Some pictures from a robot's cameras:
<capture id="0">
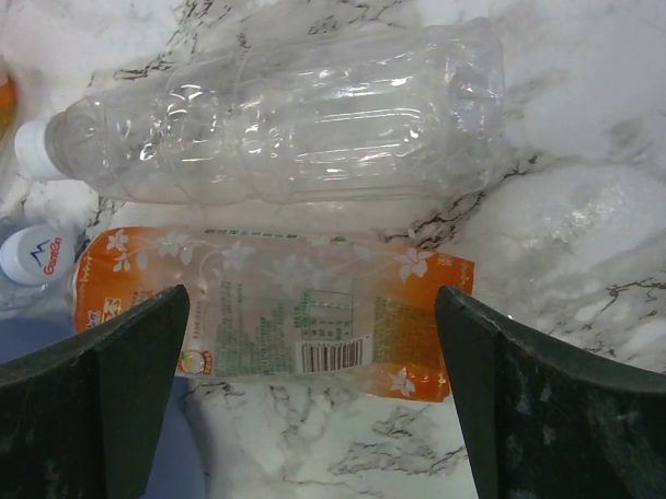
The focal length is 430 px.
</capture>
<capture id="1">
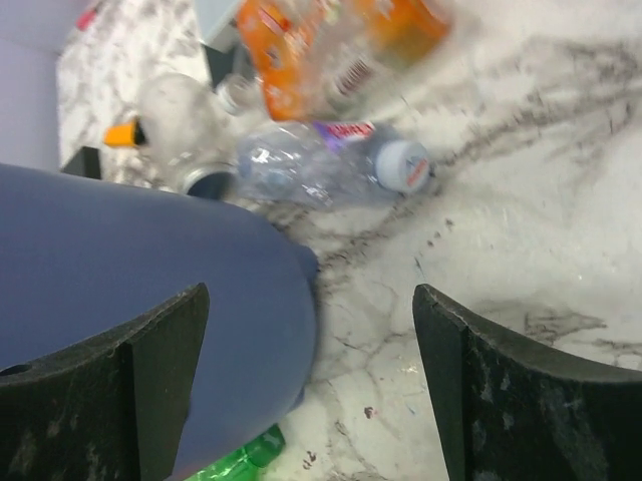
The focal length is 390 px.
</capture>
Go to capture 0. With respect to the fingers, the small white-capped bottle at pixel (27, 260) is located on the left.
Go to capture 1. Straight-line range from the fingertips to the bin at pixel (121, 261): 0.104 m.
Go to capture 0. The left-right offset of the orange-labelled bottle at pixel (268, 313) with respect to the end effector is 0.018 m to the left.
